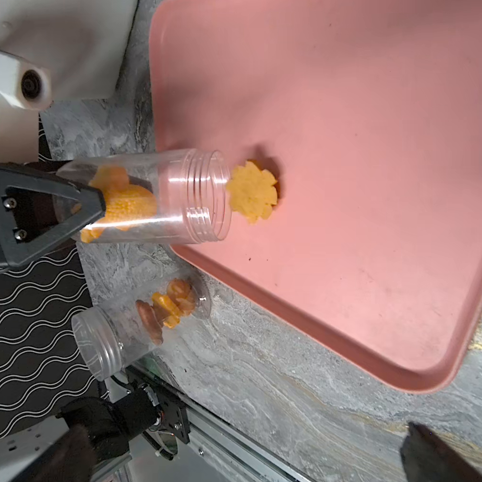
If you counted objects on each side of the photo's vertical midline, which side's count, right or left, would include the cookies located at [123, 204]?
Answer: left
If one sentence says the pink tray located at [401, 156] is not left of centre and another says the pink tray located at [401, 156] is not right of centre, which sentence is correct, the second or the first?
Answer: the first
